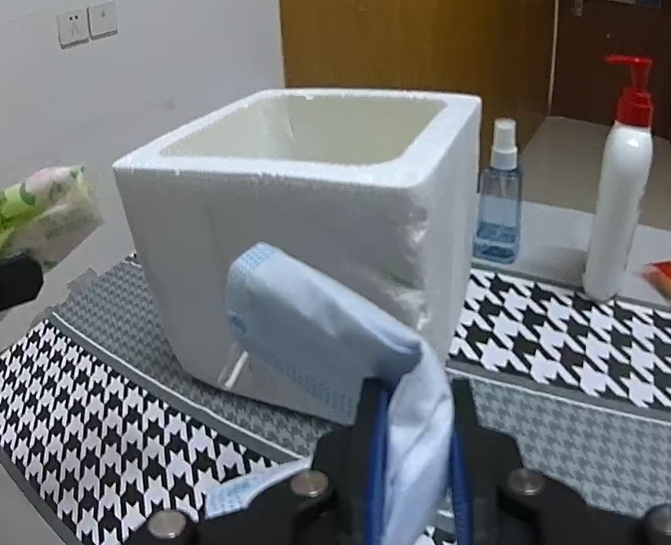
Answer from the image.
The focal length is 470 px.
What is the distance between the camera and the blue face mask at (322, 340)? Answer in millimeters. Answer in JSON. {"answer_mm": 127}
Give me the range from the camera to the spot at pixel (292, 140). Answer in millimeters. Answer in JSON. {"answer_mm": 363}
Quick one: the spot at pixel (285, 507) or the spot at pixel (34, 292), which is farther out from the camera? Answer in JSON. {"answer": "spot at pixel (34, 292)"}
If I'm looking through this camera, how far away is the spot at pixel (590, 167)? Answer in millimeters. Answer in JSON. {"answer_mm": 2483}
